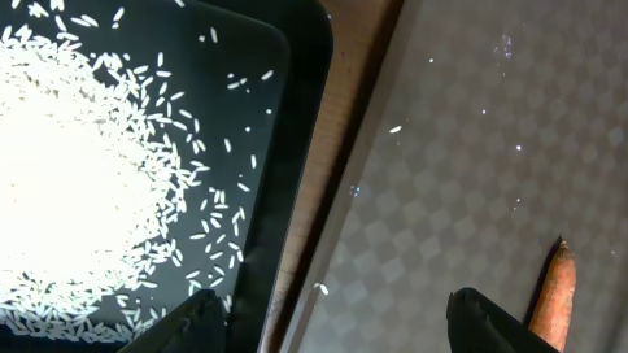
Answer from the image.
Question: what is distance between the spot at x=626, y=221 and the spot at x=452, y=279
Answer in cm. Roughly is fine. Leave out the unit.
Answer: 14

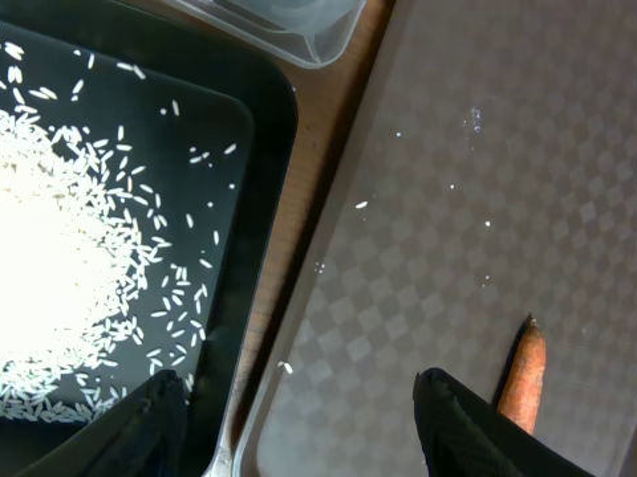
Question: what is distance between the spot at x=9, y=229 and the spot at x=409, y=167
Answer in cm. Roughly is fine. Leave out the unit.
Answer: 19

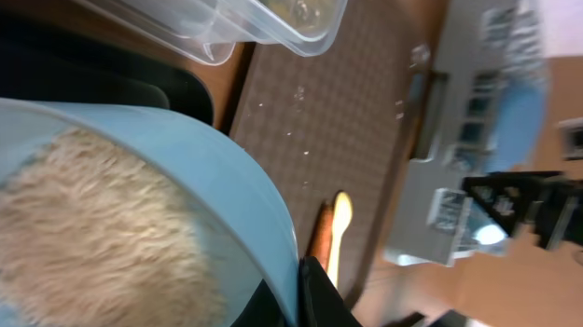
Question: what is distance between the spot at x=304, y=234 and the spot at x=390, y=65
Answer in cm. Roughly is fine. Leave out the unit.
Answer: 25

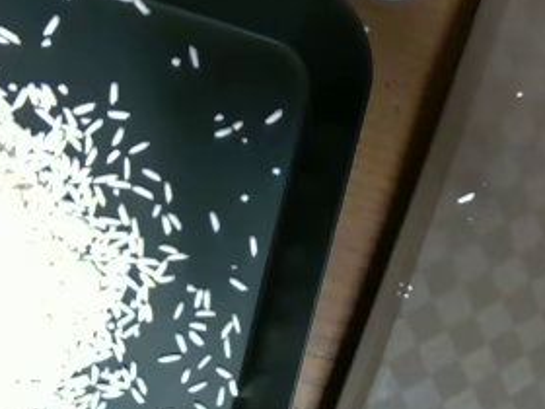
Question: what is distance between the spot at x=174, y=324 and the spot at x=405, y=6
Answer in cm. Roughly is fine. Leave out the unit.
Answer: 13

